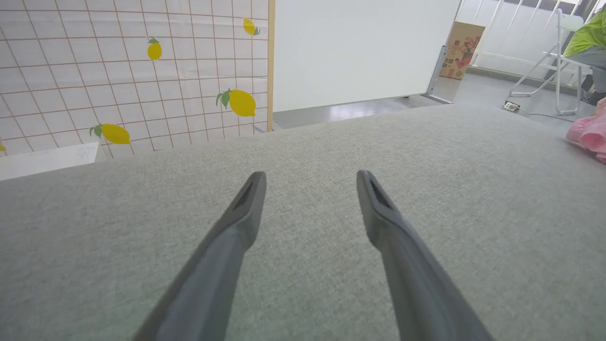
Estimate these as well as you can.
Quick one: depth of the bare tabletop at x=450, y=199 (centimeters)? Number only.
16.9

The cardboard box at x=461, y=50 is how far from the bare tabletop at x=450, y=199 (centimeters)? Number only.
267.2

Which is nearer to us in this shot, the point at x=313, y=183 or the cardboard box at x=461, y=50?
point at x=313, y=183

Is the point at x=542, y=229 farther from the camera than the white board at x=355, y=47? (yes/no)
no

The point at x=53, y=30 and the point at x=414, y=117: which one is nearer to the camera?
point at x=414, y=117

what depth is the point at x=92, y=317 at
Report lengths in centimeters. Number only.
8.6

Please give distance of the white board at x=355, y=47 from the point at x=53, y=30. Report lengths in centimeters. Number only.
97.4

